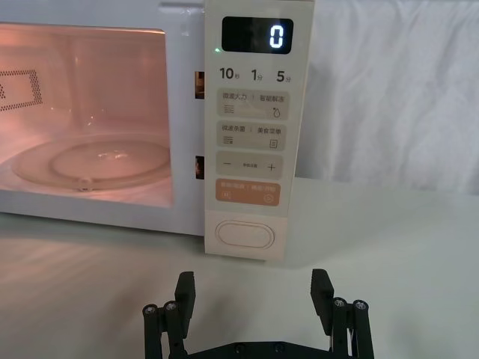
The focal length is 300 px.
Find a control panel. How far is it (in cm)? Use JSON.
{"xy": [243, 235], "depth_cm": 28.9}
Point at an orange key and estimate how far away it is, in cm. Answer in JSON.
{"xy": [248, 192], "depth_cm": 27.0}
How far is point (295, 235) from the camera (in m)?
0.37
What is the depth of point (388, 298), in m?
0.28
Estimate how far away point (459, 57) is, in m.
0.50
